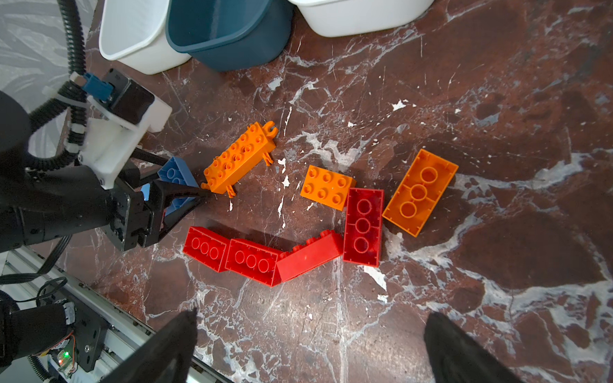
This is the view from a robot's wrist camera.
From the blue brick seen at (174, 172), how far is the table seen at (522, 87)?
About 37.4 centimeters
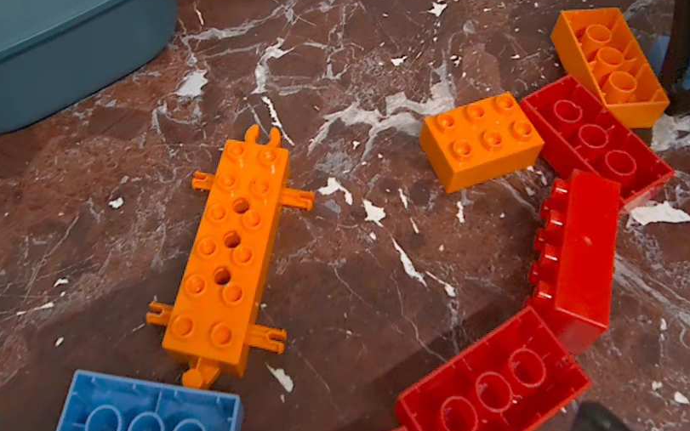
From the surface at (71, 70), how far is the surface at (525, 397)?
About 24.6 centimeters
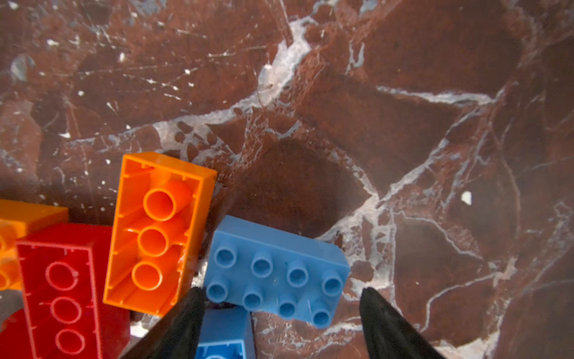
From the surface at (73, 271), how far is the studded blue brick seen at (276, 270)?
About 8.9 centimeters
